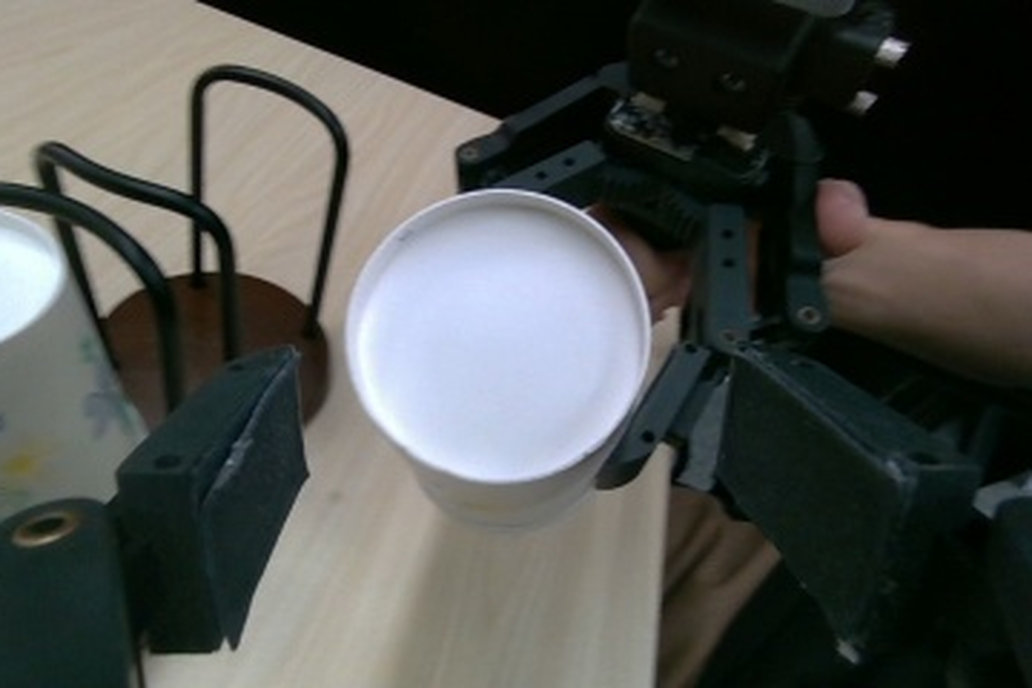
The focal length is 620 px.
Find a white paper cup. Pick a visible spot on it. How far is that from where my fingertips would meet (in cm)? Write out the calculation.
Where the fingertips would meet: pixel (506, 385), depth ≈ 11.4 cm
White paper cup: pixel (500, 322), depth ≈ 11.0 cm
Forward = object depth - fingertip depth = 11.0 - 11.4 = -0.4 cm
Right of the fingertips ≈ -0.1 cm
Down from the fingertips ≈ -1.1 cm
Total distance = sqrt(forward^2 + right^2 + down^2) = sqrt((-0.4)^2 + (-0.1)^2 + (-1.1)^2) = 1.2 cm
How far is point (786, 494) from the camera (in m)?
0.08
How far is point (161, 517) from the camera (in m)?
0.07
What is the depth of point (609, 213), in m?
0.21
